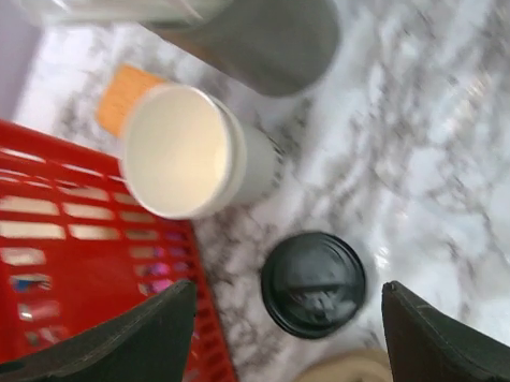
Query: How much is the width of the black lid near (314,273) in centimeters? Round it.
Result: 9 centimeters.
Query: Range to the cup near (193,162) in centimeters? Round it.
Result: 29 centimeters.
Query: closest to cam between the black lid near (314,273) and the red basket near (60,253)?
Result: The red basket.
